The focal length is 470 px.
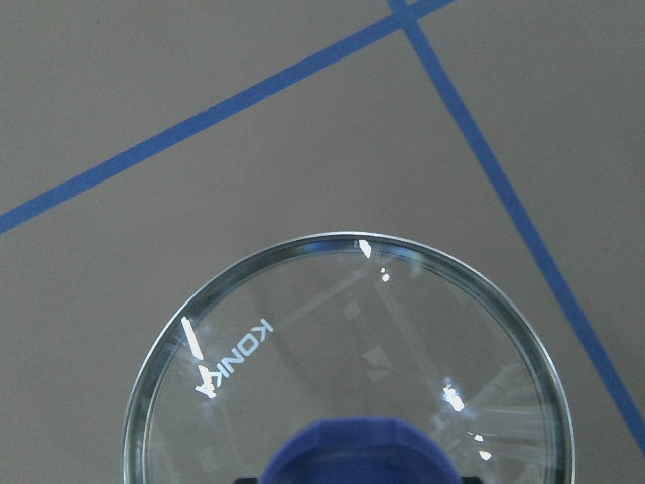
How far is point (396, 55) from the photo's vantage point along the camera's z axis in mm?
283

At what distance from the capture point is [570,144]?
0.928 ft

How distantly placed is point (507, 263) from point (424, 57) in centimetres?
13.3

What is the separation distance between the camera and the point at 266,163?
0.279 metres

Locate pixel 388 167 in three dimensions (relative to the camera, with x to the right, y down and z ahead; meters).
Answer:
(0.039, -0.046, 0.280)

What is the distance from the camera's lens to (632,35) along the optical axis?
0.286 metres

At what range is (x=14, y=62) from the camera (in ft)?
0.915

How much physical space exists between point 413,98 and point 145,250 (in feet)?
0.603

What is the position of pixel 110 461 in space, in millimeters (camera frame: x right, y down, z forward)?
(-123, 126, 271)

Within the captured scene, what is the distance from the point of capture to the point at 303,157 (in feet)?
0.917

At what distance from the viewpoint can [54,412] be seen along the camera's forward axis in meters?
0.272

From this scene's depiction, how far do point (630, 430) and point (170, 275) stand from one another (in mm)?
286

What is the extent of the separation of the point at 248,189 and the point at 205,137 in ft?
0.132

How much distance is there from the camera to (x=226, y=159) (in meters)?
0.279

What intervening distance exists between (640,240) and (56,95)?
0.360 m

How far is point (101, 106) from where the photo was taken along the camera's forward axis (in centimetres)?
27.9

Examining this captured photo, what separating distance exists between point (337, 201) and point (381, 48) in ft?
0.316

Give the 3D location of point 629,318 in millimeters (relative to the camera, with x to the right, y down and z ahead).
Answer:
(183, 44, 278)
